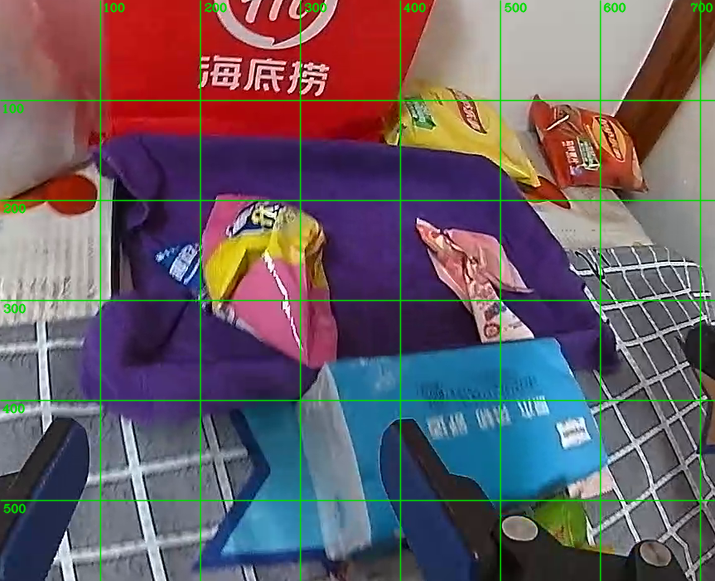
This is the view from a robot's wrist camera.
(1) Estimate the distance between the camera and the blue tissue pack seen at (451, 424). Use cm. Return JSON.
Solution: {"estimate_cm": 23.0}
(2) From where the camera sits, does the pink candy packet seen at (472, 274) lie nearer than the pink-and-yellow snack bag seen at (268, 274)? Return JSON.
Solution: {"estimate": false}
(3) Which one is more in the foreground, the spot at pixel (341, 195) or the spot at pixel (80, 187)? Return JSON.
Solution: {"estimate": "spot at pixel (80, 187)"}
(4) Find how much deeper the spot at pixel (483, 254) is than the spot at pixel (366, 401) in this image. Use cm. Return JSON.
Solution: {"estimate_cm": 13.8}
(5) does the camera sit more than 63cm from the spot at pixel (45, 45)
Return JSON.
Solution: {"estimate": false}
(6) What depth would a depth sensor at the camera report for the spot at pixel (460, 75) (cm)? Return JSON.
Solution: {"estimate_cm": 52.7}
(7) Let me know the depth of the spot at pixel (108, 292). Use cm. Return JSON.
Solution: {"estimate_cm": 28.5}
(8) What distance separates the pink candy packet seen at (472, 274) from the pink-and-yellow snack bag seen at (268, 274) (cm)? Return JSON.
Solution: {"estimate_cm": 16.8}
